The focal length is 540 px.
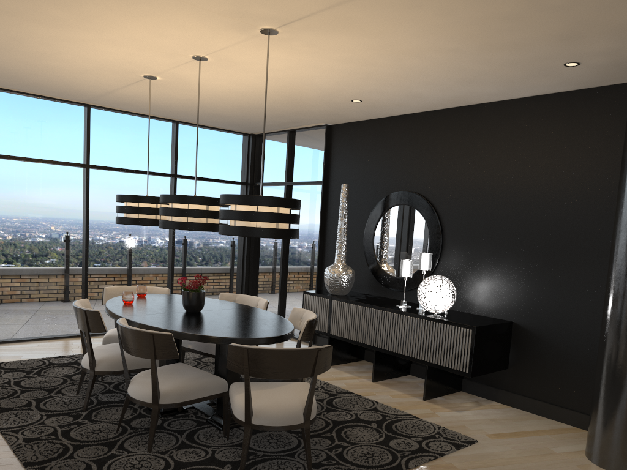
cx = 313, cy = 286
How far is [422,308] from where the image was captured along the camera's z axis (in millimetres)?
5252

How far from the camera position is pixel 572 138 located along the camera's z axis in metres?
4.41

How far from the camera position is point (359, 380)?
541 centimetres

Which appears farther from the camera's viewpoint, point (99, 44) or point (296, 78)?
point (296, 78)

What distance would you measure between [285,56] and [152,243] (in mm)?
3711

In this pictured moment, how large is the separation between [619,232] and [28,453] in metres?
4.04

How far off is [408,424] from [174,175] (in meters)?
4.53

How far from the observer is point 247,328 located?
3788mm

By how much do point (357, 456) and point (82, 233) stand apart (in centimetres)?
451

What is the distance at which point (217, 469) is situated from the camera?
10.7 ft

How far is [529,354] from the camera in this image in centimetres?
474

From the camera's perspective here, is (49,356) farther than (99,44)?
Yes

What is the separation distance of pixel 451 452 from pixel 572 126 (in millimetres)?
2791

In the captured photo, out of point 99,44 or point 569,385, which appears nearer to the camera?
point 99,44

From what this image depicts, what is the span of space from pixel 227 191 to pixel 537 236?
4.40 m

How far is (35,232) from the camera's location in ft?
20.0

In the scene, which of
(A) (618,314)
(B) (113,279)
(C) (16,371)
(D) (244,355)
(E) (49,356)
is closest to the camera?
(D) (244,355)

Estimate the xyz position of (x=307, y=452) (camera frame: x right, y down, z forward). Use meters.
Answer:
(-0.04, 1.01, 3.28)

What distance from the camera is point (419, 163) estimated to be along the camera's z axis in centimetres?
559

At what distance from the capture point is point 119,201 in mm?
4759

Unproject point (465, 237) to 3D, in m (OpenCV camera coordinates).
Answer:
(1.46, -0.48, 5.20)

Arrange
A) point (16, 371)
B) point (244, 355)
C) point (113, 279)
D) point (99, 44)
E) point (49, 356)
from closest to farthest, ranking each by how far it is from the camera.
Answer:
point (244, 355)
point (99, 44)
point (16, 371)
point (49, 356)
point (113, 279)

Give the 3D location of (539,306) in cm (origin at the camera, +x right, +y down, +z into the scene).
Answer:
(195, 17, 467)
